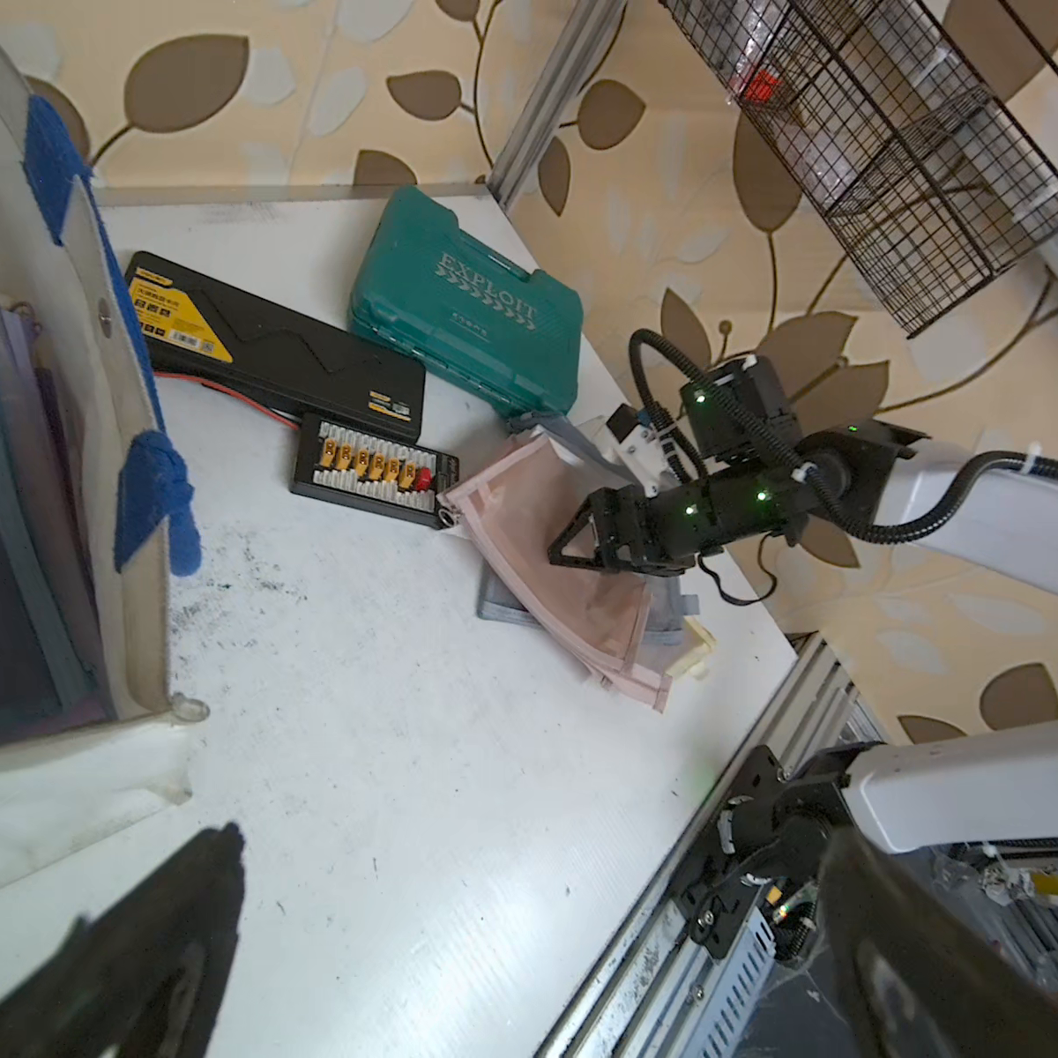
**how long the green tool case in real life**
about 23.4 cm

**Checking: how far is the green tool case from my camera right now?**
about 60.1 cm

